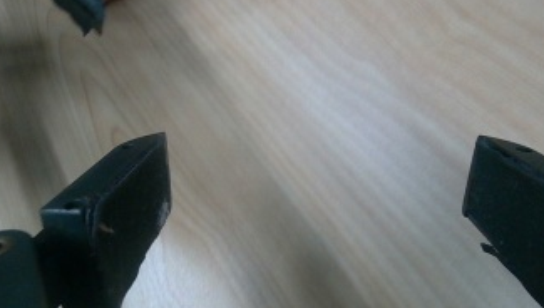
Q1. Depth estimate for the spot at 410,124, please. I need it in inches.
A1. Approximately 6.9 inches.

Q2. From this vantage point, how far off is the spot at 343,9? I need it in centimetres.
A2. Approximately 21.2 centimetres.

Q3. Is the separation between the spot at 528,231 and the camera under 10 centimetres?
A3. Yes.

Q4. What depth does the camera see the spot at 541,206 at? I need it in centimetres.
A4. Approximately 7.0 centimetres.

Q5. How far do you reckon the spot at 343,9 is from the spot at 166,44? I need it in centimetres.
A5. Approximately 10.8 centimetres.

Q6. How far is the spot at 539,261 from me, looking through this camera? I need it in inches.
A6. Approximately 2.8 inches.

